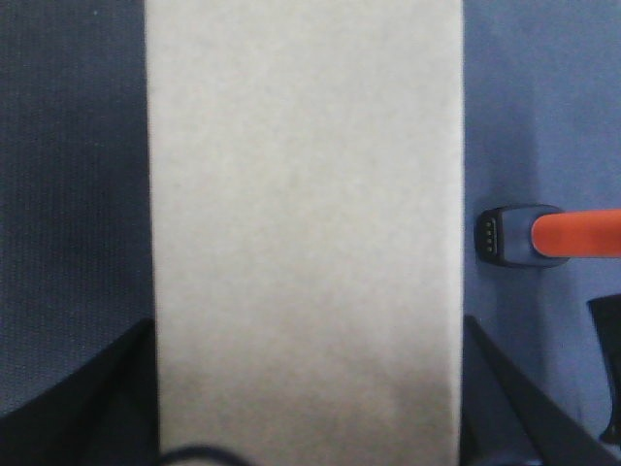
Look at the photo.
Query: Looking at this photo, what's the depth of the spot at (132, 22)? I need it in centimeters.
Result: approximately 26.2 cm
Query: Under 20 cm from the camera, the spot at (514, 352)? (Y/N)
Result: N
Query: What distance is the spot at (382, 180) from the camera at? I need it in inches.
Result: approximately 3.0 in
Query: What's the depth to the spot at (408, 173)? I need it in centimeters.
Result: approximately 7.6 cm
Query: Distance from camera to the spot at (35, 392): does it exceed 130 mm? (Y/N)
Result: Y
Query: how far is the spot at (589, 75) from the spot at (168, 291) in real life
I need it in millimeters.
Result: approximately 527 mm
